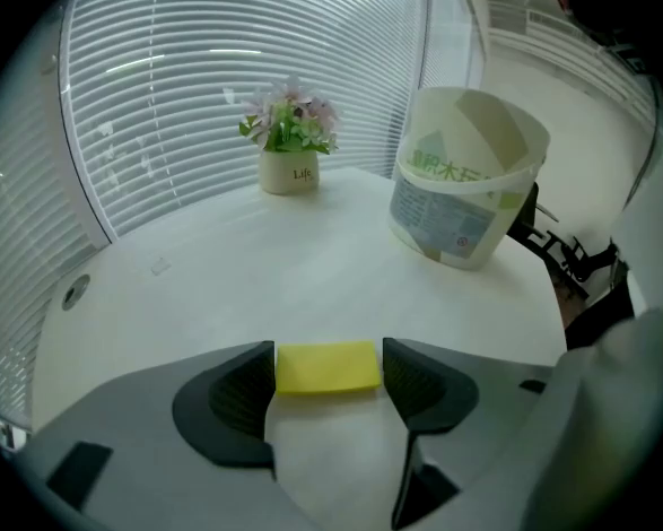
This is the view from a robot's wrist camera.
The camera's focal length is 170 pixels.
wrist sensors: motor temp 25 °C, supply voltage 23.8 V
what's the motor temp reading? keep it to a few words 25 °C
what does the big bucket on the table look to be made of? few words translucent plastic
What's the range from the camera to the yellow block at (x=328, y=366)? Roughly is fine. The camera is 9 cm from the yellow block at (x=328, y=366).
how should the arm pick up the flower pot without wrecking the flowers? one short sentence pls Grip it gently around the pot itself, keeping the jaws clear of the petals.
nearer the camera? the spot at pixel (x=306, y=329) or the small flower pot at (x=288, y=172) I'd say the spot at pixel (x=306, y=329).
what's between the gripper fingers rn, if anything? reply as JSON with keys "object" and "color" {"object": "rectangular block", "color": "yellow"}
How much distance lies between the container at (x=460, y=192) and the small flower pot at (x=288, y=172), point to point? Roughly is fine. About 27 cm apart.
